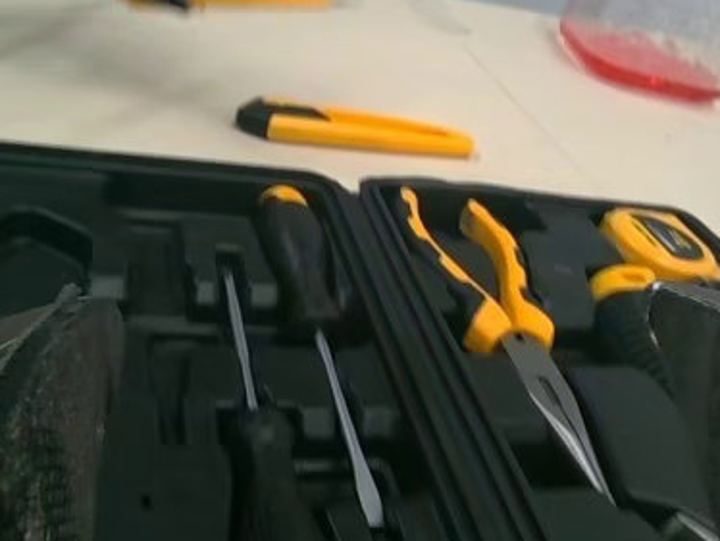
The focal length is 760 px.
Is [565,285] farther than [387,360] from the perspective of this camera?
Yes

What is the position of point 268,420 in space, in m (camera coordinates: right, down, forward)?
(-0.025, 0.041, 0.210)

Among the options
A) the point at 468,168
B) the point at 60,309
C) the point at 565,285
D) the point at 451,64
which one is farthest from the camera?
the point at 451,64

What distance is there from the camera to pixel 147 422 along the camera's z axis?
20.3 cm

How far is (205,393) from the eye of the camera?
0.218 meters

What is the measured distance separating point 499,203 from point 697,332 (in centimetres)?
26.6

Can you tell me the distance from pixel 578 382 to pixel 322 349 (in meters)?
0.086

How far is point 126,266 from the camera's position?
0.824ft

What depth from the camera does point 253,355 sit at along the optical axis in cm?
23.5

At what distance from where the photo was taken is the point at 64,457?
76 millimetres

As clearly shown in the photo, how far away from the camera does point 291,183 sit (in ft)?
1.034

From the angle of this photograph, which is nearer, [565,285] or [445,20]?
[565,285]

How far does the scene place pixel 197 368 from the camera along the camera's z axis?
22.5cm

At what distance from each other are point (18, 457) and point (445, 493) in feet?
0.504

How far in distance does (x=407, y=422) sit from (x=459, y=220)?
0.461 feet

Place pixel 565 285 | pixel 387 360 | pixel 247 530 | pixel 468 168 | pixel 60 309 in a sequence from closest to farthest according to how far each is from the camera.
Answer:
pixel 60 309, pixel 247 530, pixel 387 360, pixel 565 285, pixel 468 168

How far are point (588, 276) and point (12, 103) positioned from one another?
275mm

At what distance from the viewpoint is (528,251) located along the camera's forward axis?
1.046 feet

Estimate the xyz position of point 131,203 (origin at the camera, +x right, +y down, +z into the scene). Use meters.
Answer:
(-0.090, -0.026, 0.295)

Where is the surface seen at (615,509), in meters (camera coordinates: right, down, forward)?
(0.071, 0.066, 0.215)

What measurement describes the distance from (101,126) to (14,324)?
29.4 cm

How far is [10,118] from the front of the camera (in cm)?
33.7

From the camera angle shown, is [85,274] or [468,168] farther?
[468,168]
